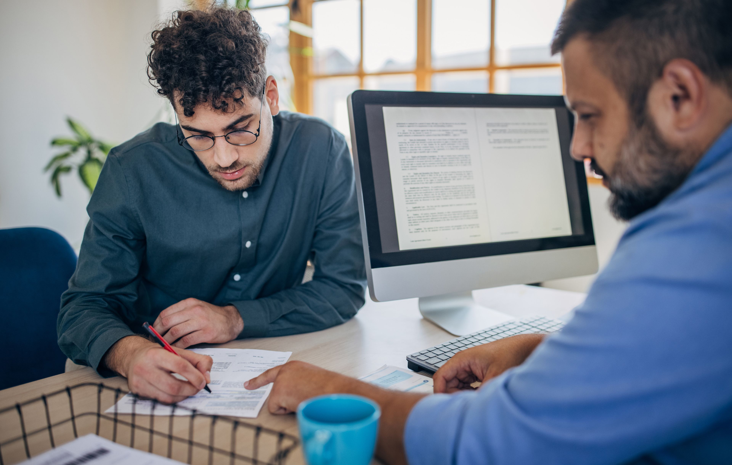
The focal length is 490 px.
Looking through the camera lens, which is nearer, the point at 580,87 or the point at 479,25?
the point at 580,87

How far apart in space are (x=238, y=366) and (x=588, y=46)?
73cm

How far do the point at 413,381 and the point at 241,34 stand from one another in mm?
882

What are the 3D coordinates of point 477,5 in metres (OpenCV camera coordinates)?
(0.66, -1.33, 2.87)

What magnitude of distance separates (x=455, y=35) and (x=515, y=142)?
6.75ft

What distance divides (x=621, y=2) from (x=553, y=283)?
69.0 inches

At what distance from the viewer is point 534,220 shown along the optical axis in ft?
3.86

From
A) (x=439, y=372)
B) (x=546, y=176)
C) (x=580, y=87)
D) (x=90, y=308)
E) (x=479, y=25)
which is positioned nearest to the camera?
(x=580, y=87)

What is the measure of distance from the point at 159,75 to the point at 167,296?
0.55 meters

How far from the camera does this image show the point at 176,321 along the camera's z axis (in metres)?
0.97

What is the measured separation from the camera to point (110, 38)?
124 inches

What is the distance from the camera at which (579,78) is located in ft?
1.86

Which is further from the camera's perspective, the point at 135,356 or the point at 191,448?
the point at 135,356

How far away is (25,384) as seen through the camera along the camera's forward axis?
83 centimetres

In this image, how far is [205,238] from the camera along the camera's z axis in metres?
1.19

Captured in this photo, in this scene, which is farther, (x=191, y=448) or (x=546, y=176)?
(x=546, y=176)

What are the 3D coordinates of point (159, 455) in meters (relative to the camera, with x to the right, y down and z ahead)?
(-0.25, 0.27, 0.58)

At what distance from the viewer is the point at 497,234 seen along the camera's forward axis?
1129 mm

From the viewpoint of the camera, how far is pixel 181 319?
977mm

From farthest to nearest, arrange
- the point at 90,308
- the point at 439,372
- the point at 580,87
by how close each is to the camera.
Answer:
the point at 90,308 > the point at 439,372 > the point at 580,87

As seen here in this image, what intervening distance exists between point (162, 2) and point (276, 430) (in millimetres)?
3248

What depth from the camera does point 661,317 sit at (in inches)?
16.2

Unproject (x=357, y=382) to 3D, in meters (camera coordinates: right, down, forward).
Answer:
(-0.01, 0.20, 0.66)
